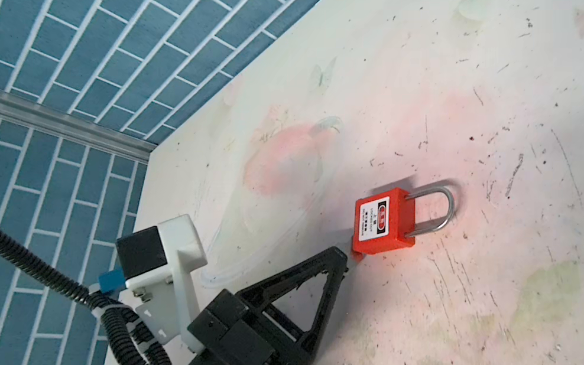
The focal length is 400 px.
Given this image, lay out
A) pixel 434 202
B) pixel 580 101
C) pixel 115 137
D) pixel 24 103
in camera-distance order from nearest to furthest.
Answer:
pixel 580 101 < pixel 434 202 < pixel 24 103 < pixel 115 137

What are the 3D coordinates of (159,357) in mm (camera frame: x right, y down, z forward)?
(-75, 101, 277)

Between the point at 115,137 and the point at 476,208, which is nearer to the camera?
the point at 476,208

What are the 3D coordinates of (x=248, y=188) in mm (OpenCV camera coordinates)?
(-45, 8, 520)

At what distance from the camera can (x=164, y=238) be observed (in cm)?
30.1

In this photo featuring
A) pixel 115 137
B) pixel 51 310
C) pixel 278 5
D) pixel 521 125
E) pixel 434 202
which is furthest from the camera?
pixel 115 137

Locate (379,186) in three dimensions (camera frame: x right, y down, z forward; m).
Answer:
(0.074, 0.004, 0.326)

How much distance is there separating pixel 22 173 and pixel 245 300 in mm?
700

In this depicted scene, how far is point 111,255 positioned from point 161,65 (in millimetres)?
355

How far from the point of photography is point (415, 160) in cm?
30.1

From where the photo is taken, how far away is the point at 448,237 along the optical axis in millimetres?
255

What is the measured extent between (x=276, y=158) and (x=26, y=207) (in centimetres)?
53.7

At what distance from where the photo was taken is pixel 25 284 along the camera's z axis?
2.605ft

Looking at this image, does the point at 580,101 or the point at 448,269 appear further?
the point at 448,269

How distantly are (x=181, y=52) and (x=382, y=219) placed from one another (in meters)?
0.51

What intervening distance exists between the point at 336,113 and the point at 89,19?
41.8 centimetres

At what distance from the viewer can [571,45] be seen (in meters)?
0.21

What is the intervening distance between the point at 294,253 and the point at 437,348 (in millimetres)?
187

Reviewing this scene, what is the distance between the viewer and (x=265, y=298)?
0.28 meters

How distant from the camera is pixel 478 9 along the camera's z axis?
11.37 inches

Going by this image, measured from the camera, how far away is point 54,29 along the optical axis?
687 mm

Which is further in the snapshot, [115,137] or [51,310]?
[115,137]

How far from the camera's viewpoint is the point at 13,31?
702mm
